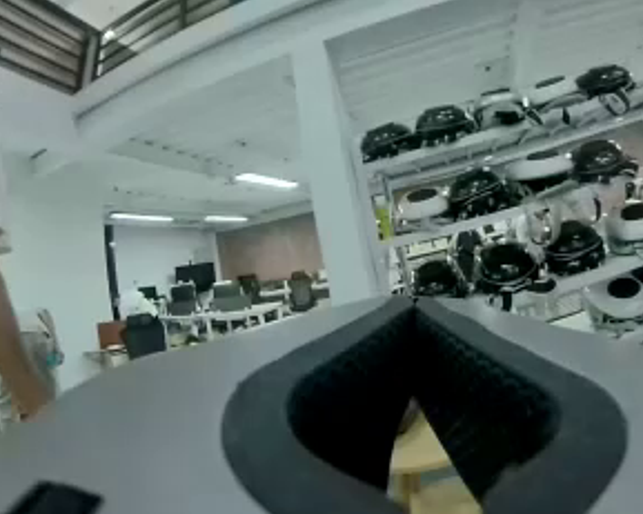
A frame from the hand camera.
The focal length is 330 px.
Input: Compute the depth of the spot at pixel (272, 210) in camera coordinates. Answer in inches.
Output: 280.5
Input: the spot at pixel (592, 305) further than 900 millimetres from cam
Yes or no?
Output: Yes
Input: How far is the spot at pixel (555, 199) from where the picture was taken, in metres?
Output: 1.351
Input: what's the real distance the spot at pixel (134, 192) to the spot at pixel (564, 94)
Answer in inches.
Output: 234.6
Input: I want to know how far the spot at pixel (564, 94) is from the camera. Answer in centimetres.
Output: 124.8
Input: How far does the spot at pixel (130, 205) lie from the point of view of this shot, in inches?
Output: 210.0
